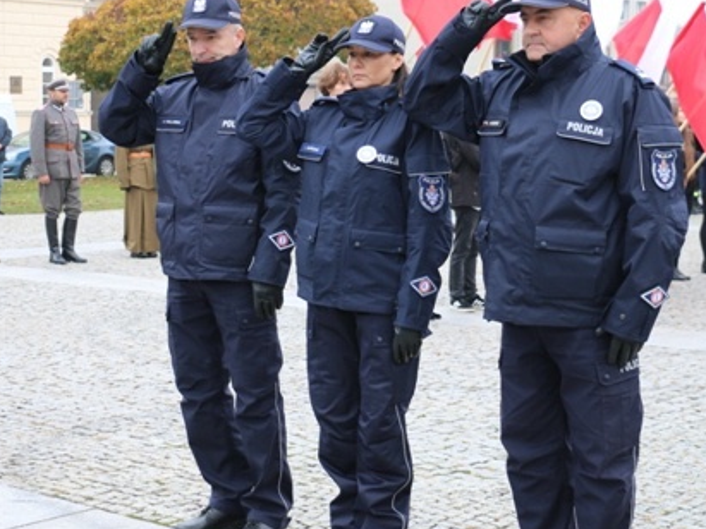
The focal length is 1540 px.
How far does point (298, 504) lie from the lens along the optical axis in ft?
21.9

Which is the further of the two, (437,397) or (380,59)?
(437,397)

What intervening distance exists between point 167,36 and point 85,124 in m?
59.9

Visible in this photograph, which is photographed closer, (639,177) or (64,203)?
(639,177)

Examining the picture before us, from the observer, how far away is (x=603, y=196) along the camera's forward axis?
501cm

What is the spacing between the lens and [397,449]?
552 centimetres

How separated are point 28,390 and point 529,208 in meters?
5.11

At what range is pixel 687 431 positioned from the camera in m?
8.32

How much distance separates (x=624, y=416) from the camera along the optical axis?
5016 mm

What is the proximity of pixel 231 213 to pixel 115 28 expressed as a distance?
48.9 metres

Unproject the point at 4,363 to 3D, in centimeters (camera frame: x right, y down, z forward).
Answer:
(-238, 68, 1040)

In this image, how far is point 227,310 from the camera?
5930 mm

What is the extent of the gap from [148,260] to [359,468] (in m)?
12.6

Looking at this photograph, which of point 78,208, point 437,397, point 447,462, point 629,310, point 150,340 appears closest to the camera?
point 629,310

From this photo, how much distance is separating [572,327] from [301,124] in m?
1.44

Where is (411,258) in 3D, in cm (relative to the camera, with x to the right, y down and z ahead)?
(21, -2, 544)

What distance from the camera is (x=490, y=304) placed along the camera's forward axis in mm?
5178

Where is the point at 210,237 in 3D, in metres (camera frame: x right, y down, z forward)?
(-0.55, -0.10, 5.91)

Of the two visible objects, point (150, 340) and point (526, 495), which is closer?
point (526, 495)

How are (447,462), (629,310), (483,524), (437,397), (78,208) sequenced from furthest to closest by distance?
(78,208)
(437,397)
(447,462)
(483,524)
(629,310)

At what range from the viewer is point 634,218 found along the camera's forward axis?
491 cm

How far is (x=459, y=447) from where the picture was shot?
7.84 m

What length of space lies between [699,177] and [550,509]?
12843 mm
